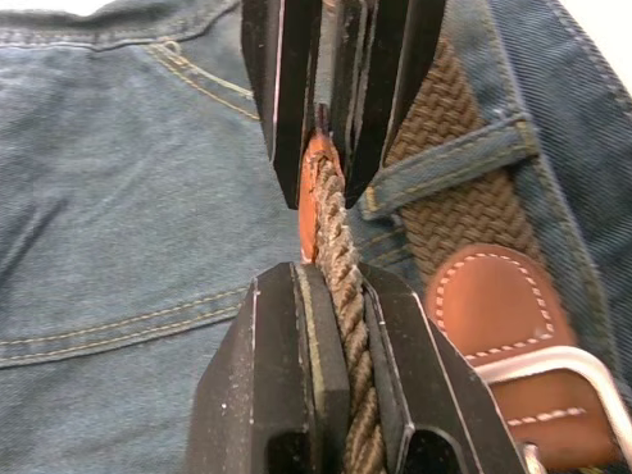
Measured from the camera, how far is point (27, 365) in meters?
0.18

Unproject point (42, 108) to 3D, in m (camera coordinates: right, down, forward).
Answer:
(-0.120, -0.057, 0.215)

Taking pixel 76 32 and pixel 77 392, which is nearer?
pixel 77 392

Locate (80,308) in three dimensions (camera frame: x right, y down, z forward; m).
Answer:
(-0.091, 0.027, 0.188)

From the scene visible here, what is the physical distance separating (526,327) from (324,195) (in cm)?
7.6

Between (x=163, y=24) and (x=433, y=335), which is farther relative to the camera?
(x=163, y=24)

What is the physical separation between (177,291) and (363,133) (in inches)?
4.26

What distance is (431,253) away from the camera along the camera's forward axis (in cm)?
15.4

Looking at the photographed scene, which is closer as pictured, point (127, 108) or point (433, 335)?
point (433, 335)

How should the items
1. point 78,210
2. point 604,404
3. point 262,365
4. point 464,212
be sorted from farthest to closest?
1. point 78,210
2. point 464,212
3. point 604,404
4. point 262,365

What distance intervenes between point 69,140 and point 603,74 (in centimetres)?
20.2

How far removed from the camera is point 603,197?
0.15m

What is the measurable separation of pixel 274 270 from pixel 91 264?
0.472 feet

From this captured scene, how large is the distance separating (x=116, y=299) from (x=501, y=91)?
0.15 meters

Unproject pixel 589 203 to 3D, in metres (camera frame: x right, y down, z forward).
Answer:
(0.078, -0.010, 0.151)

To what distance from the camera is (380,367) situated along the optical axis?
0.207 ft

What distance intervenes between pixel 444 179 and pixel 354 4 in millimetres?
71

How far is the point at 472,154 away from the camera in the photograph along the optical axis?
0.15 meters

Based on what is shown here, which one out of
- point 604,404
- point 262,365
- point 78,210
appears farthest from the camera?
point 78,210

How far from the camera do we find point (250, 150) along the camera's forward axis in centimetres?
19.9

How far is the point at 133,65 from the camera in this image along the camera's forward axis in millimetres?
231

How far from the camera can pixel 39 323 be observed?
0.18 m

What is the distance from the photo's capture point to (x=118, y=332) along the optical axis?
0.599ft
